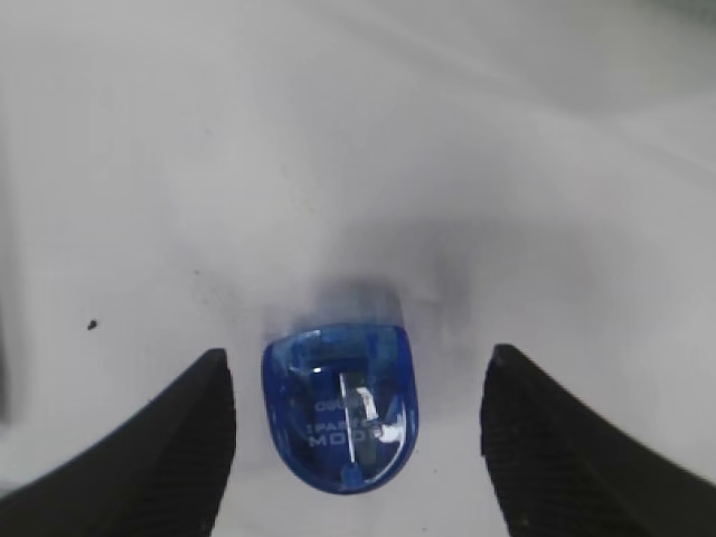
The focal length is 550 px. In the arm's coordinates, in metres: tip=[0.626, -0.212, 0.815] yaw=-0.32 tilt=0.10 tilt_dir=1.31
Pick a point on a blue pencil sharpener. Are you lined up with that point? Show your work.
Blue pencil sharpener: pixel (341, 399)
Where the gripper would land: (354, 343)
Offset right in the image ≈ -0.003 m
Offset up in the image ≈ -0.012 m
Image right, in the arm's axes = (cos(yaw), sin(yaw)) = (cos(-0.32), sin(-0.32)) = (0.949, -0.315)
Image up, in the arm's axes = (-sin(yaw), cos(yaw)) = (0.315, 0.949)
Move = offset right × image right + offset up × image up = -0.003 × (0.949, -0.315) + (-0.012) × (0.315, 0.949) = (-0.007, -0.010) m
Goal = tip + move = (0.626, -0.212) + (-0.007, -0.010) = (0.619, -0.222) m
Distance to move = √((-0.007)² + (-0.010)²) = 0.012 m
Lined up (within 0.02 m)? 0.012 < 0.02, so yes
